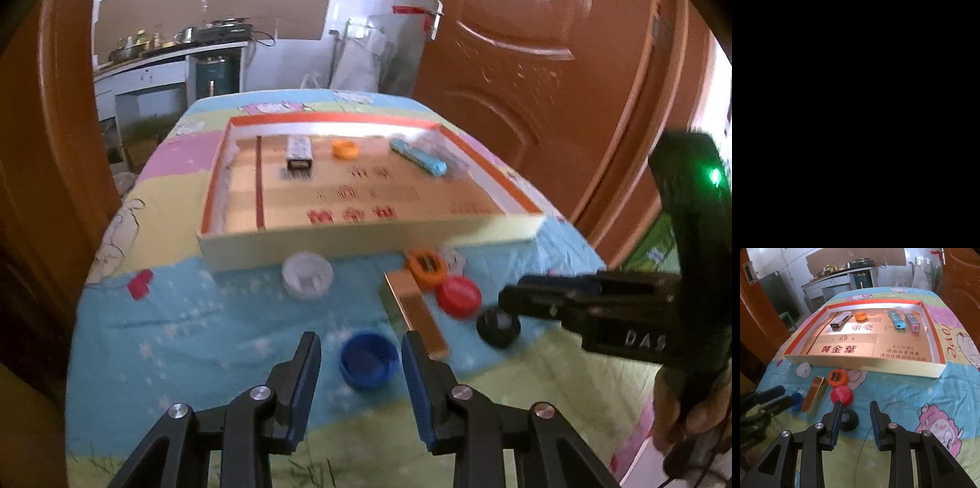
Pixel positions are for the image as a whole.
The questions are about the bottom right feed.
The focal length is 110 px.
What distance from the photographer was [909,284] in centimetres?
124.2

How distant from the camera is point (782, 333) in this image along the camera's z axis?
0.997 ft

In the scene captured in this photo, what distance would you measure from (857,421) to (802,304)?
117.35 inches

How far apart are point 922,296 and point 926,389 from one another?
0.433m

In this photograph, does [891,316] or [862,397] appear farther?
[891,316]

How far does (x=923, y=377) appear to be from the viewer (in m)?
0.147

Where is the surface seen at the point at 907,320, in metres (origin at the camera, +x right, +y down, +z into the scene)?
(0.104, -0.107, 0.222)

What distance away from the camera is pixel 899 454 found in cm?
4.8

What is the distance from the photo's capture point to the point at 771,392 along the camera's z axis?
140 mm

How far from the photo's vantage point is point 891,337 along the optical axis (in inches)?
8.18

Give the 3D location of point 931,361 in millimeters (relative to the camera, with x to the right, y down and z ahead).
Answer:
(118, -12, 161)

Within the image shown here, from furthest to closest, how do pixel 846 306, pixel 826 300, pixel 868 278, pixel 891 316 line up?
pixel 826 300 > pixel 868 278 > pixel 846 306 > pixel 891 316

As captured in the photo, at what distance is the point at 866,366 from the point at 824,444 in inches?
4.82

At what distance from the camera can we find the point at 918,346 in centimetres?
18.5

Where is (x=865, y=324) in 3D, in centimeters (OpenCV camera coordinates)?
(1.3, -10.1, 25.2)

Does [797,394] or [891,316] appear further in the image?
[891,316]

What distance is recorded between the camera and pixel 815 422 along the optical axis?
5.56 inches

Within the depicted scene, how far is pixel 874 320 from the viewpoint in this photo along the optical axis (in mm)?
259

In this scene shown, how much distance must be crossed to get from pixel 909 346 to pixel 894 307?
0.162 meters

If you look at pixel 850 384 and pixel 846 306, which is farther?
pixel 846 306

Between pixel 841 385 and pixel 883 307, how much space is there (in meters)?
0.257

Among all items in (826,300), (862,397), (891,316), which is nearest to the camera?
(862,397)

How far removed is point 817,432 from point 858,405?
3.29 inches
